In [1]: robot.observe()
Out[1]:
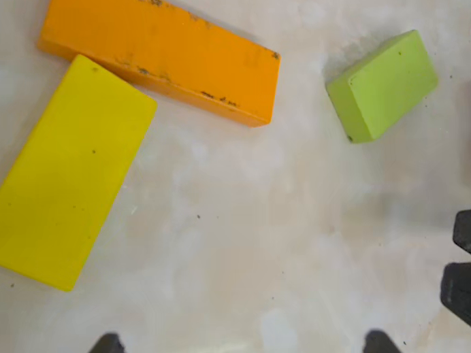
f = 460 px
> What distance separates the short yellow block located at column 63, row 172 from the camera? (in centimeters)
13.7
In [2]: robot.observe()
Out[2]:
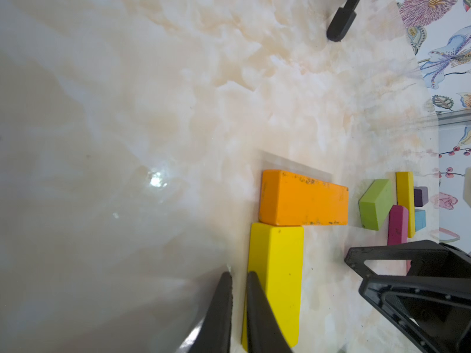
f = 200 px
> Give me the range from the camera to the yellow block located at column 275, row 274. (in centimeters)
9.9
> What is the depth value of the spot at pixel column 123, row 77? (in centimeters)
7.2
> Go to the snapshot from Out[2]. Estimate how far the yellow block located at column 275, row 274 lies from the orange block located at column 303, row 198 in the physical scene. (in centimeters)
4.3
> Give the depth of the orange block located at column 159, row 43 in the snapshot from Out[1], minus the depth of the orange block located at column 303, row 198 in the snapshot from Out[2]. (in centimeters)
3.7
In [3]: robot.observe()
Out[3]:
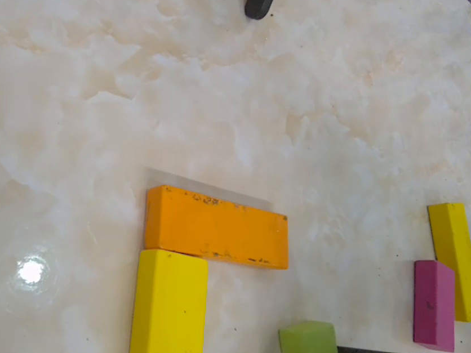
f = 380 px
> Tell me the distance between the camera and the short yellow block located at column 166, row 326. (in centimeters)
15.7
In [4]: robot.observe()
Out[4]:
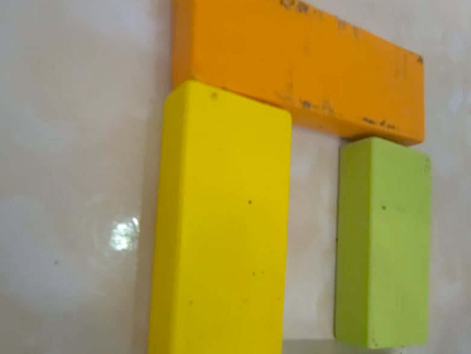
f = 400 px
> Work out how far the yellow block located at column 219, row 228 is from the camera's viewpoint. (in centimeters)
9.2
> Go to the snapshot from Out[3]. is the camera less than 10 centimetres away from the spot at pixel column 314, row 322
No
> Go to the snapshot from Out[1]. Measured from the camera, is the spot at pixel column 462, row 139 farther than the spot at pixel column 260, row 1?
Yes
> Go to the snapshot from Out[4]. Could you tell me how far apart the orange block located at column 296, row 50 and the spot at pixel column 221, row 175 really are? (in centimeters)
4.1
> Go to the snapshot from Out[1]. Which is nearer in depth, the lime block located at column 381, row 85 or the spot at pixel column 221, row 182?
spot at pixel column 221, row 182
